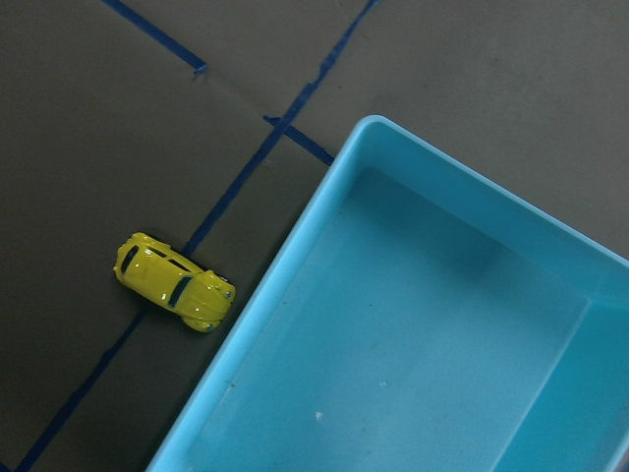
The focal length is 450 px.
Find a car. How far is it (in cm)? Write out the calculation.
Pixel: (147, 267)
Edge pixels: (119, 248), (225, 313)
Apparent size = √((225 - 119)² + (313 - 248)²) = 124 px
Real size ≈ 10.5 cm
Depth = focal length · real size / apparent size = 450 · 10.5 / 124 = 38.1 cm
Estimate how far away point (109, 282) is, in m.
0.407
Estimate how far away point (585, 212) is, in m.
0.385
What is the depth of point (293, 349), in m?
0.391
